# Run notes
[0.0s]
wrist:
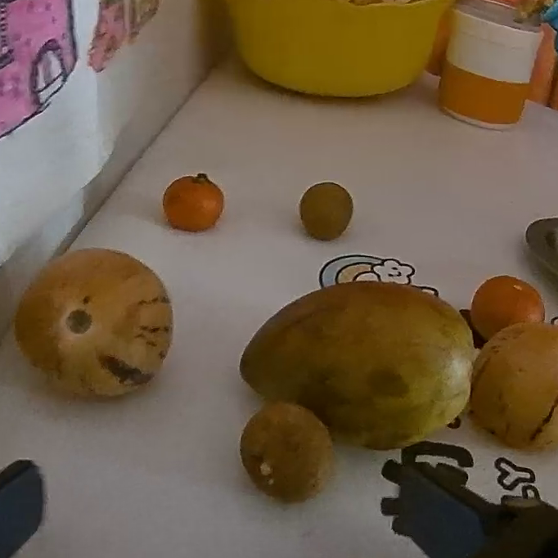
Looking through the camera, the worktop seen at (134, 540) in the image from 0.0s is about 6.4 inches away.
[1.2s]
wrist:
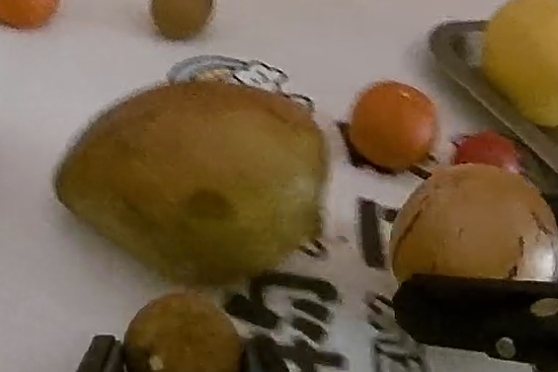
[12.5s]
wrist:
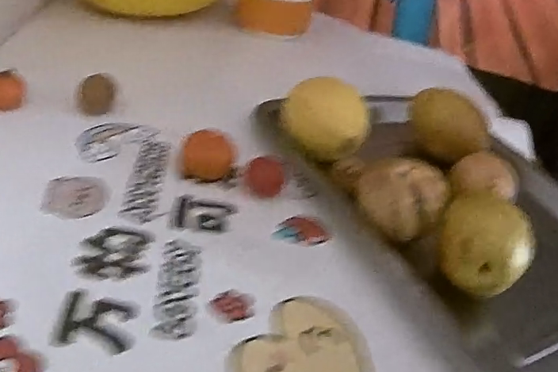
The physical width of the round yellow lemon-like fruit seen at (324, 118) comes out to 2.2 inches.
